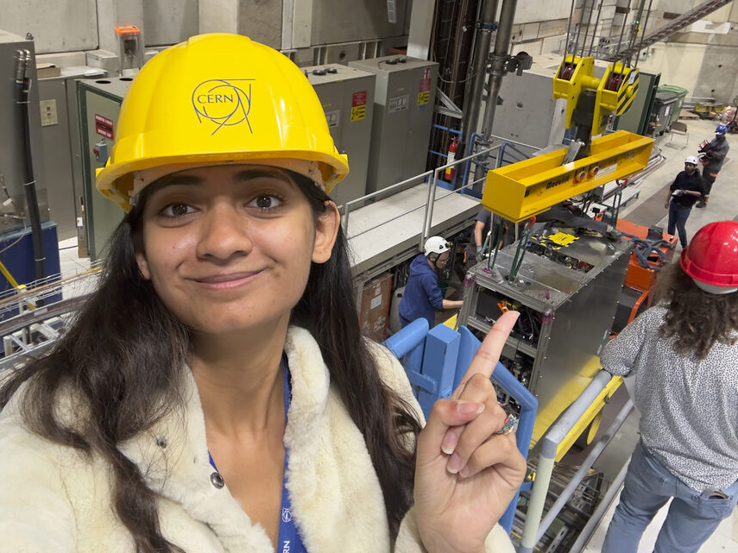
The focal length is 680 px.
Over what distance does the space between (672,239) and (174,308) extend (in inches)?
312

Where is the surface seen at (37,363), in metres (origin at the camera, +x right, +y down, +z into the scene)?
(-0.62, 0.16, 1.28)

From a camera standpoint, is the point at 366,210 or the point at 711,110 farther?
the point at 711,110

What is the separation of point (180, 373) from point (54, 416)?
23 cm

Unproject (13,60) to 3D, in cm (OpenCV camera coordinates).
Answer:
(-224, -136, 429)

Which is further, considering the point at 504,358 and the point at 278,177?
the point at 504,358

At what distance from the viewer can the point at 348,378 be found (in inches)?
63.3

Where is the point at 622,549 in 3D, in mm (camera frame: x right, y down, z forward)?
(1226, 1321, 3267)

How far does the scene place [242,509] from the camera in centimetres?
139

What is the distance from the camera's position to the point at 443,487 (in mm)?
1375

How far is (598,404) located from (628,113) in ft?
35.0

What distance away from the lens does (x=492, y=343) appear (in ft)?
4.72

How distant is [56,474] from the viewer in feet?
3.64

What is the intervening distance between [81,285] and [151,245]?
9.09 feet

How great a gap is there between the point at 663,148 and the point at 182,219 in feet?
56.0

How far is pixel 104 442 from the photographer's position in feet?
3.81

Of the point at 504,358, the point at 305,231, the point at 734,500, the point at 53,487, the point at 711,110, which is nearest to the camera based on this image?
the point at 53,487

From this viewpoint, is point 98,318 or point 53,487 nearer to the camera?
point 53,487

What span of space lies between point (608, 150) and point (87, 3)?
537 cm

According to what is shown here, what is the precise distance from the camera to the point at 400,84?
7.45 m

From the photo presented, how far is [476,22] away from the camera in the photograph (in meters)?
7.96

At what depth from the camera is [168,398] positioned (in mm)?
1263

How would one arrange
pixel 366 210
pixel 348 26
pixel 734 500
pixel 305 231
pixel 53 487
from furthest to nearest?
pixel 348 26, pixel 366 210, pixel 734 500, pixel 305 231, pixel 53 487
